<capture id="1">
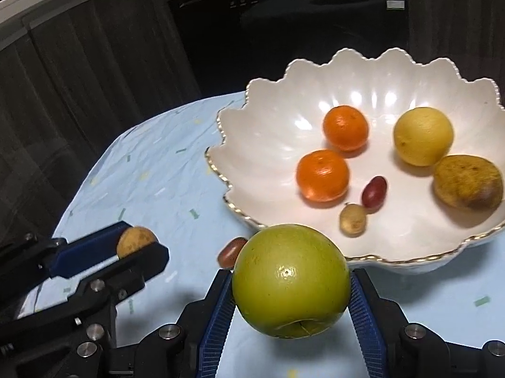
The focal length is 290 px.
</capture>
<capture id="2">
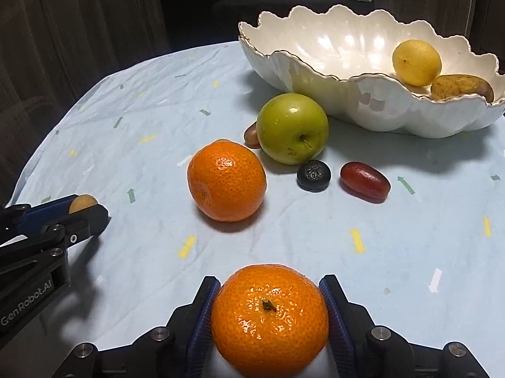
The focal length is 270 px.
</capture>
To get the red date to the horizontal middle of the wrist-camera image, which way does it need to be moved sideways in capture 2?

left

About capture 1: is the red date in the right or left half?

right

